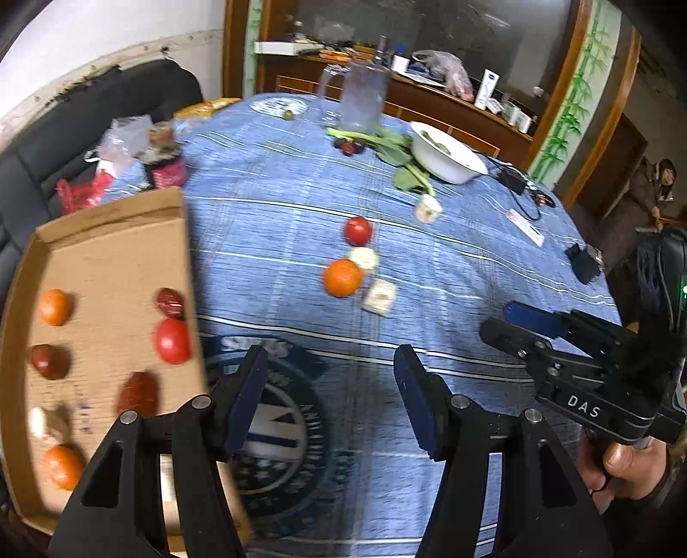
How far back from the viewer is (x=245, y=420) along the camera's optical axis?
78mm

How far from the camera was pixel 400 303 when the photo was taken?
23.3 centimetres

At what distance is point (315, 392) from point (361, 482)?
0.242 ft

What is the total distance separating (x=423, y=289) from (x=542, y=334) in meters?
0.12

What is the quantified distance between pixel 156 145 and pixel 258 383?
287 mm

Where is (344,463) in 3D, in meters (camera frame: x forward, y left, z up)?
(0.147, -0.009, -0.121)

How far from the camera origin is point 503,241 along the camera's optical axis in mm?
329

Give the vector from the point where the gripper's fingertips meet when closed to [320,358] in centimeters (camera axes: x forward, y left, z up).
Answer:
(6.1, 0.7, -2.2)

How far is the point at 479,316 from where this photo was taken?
0.781ft

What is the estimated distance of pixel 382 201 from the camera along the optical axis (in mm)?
311

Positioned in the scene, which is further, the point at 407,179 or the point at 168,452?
the point at 407,179

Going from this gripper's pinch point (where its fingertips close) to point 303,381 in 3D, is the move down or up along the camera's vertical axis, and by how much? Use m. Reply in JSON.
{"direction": "down", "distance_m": 0.036}

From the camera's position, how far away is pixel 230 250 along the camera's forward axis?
0.24 m

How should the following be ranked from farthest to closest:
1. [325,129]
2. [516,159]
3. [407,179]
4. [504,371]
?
[516,159] > [325,129] > [407,179] > [504,371]

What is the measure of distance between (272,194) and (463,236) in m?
0.24

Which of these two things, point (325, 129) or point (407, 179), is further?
point (325, 129)

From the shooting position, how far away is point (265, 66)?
0.90 metres

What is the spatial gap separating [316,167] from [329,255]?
0.17 m

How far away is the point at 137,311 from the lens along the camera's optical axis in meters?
0.18

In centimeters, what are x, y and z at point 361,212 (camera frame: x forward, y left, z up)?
(28.2, -3.4, 7.6)

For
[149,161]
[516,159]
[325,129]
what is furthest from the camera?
[516,159]

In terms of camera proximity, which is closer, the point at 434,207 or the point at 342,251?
the point at 342,251

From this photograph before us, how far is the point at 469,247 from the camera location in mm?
298

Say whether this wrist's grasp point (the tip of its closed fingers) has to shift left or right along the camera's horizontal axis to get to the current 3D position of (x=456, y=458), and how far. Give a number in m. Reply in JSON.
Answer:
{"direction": "right", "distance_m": 0.032}

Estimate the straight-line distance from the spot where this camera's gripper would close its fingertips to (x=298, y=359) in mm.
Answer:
66

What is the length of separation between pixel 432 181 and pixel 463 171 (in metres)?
0.06

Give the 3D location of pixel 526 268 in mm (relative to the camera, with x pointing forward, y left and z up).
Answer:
(302, -277, 18)
